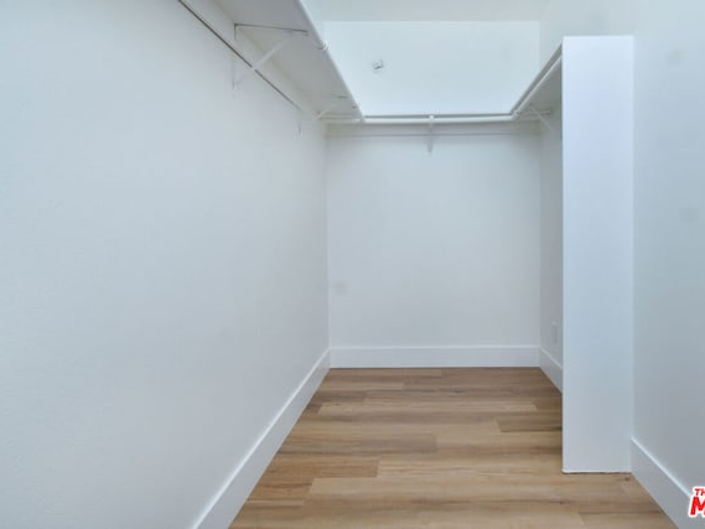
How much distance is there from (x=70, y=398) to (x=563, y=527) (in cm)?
178

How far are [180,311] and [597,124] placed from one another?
1.97 m

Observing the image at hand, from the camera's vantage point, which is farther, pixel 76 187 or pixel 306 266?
pixel 306 266

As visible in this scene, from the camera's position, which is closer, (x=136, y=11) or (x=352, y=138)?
(x=136, y=11)

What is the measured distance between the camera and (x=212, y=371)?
1573mm

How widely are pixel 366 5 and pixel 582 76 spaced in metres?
1.97

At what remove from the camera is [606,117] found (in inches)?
78.1

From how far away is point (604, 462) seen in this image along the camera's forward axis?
2.03 metres

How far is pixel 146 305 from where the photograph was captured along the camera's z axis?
1.19 meters

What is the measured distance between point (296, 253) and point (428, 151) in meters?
1.61

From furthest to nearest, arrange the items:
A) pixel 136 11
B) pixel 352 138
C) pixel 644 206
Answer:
1. pixel 352 138
2. pixel 644 206
3. pixel 136 11

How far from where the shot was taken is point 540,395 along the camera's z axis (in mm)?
2994

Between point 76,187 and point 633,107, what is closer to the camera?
point 76,187

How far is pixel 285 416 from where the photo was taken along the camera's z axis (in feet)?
7.95

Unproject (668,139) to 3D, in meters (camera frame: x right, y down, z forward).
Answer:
(1.26, -0.50, 1.70)

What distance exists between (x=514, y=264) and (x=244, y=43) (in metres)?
2.71

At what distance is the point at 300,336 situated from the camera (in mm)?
2796

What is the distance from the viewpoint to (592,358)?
6.61ft

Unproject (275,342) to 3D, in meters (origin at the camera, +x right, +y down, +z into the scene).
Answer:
(-0.41, 0.42, 2.28)

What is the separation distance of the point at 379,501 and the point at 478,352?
6.68ft

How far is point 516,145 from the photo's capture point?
3563mm

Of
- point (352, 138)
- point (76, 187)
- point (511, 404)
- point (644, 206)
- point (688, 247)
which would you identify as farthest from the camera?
point (352, 138)

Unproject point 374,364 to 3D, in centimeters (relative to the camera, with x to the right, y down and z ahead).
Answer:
(19, 87, 372)
